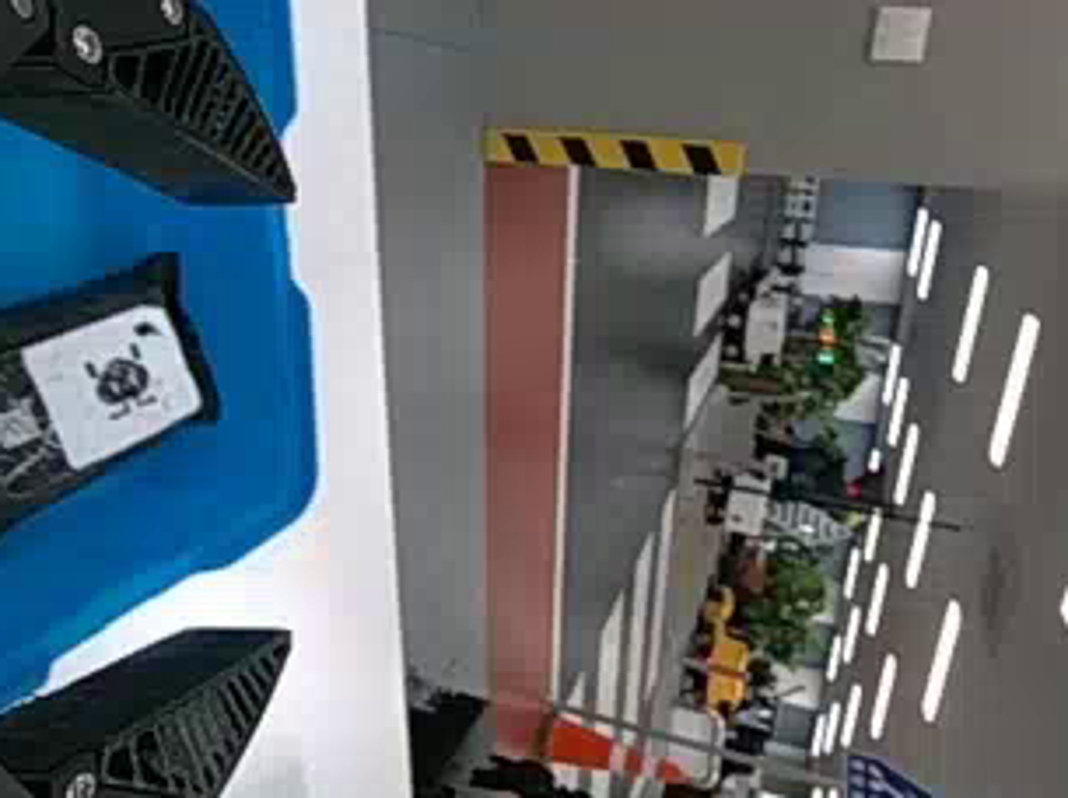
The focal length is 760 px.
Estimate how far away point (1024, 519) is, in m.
5.477
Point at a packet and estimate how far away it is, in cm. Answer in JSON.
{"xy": [78, 397], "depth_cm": 31.7}
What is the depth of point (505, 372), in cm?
299.7
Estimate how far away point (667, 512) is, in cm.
694.4
